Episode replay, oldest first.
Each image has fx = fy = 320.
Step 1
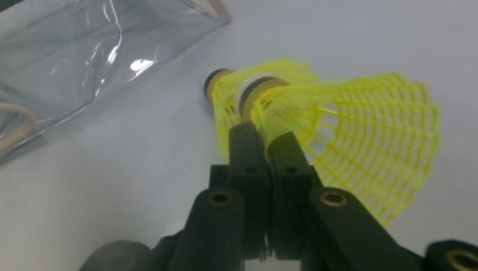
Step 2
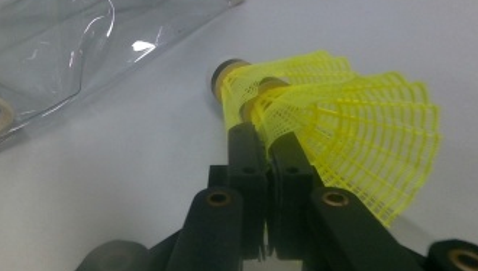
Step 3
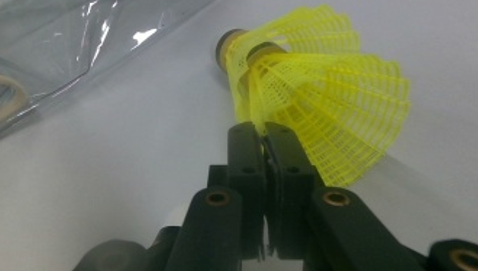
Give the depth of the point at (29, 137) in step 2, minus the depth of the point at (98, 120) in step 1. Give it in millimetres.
-34
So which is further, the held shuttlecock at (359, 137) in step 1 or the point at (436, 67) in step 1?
point at (436, 67) in step 1
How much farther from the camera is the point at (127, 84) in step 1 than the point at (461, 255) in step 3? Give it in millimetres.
195
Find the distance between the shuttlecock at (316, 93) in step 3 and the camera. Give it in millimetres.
145
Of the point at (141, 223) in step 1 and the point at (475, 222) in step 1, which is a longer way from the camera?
point at (141, 223) in step 1
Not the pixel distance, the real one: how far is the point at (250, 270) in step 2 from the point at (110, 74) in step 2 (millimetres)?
163
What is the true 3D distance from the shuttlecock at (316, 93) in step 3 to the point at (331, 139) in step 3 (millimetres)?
22
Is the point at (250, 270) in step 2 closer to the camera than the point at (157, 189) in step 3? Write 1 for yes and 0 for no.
1
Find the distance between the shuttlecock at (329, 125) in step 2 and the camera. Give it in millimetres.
142
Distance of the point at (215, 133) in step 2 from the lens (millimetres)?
173
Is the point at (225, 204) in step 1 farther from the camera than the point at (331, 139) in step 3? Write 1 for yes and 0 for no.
0
